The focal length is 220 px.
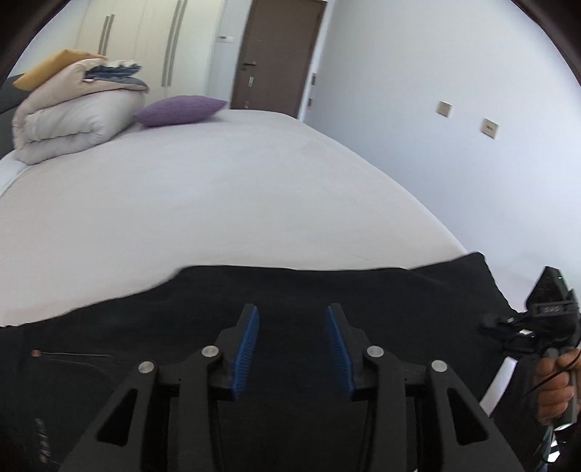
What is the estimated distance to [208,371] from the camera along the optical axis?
67 millimetres

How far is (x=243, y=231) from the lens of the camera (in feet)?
0.994

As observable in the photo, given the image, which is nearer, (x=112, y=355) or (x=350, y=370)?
(x=350, y=370)

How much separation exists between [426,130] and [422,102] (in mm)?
212

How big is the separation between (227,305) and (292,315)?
0.058 meters

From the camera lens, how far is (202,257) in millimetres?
255

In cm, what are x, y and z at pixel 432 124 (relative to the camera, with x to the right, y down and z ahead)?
(90.6, -81.0, 107.5)

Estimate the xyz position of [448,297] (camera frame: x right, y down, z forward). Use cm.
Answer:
(21.0, 6.3, 24.5)

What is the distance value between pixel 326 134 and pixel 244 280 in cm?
254.0

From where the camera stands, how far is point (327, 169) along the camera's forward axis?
0.539 m

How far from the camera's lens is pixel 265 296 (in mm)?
205

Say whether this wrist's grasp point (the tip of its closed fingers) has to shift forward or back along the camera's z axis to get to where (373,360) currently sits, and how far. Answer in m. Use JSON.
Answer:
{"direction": "back", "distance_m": 0.068}

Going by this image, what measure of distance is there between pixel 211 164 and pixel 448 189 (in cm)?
130.1

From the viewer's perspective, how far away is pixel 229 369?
0.070 m

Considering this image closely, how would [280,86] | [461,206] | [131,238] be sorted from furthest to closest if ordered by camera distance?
1. [280,86]
2. [461,206]
3. [131,238]

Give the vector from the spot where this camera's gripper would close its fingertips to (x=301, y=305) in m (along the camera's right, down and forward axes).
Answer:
(0.010, 0.015, 0.071)

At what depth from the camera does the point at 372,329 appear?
0.196 metres

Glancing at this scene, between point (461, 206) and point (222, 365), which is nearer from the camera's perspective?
point (222, 365)

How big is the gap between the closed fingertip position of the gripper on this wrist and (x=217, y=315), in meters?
0.084

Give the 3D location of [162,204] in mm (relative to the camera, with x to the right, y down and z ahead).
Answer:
(-210, -76, 324)

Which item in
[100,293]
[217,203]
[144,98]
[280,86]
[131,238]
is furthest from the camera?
[280,86]

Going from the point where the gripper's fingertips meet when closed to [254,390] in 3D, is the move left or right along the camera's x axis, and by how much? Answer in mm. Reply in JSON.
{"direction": "left", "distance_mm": 27}

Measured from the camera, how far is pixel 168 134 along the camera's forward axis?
0.652 metres

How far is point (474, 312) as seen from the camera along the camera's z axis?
232 millimetres

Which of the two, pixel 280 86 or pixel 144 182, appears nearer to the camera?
pixel 144 182

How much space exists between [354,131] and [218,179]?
1.899 m

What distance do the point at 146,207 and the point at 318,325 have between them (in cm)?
31.4
